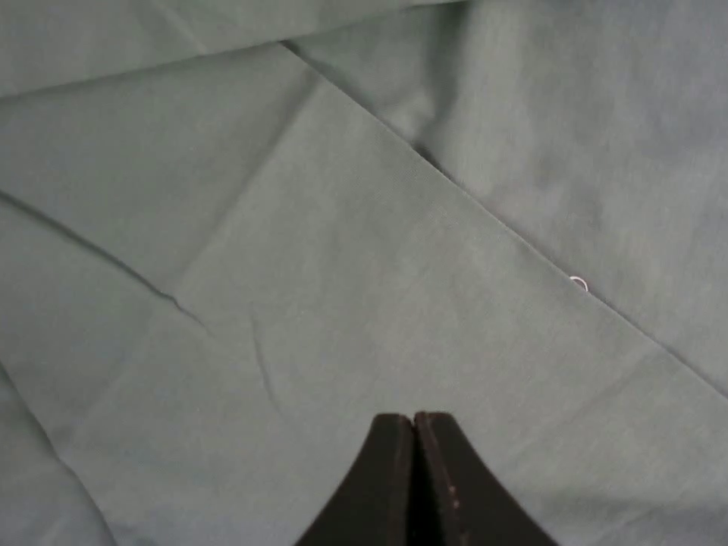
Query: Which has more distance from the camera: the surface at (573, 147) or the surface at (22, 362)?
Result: The surface at (22, 362).
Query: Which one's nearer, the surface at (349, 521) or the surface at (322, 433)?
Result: the surface at (349, 521)
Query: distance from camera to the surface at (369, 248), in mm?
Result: I'd say 254mm.
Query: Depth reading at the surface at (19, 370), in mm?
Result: Depth: 280mm.
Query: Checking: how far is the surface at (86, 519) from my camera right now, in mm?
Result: The depth is 279mm.
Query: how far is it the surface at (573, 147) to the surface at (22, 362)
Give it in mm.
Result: Roughly 228mm.
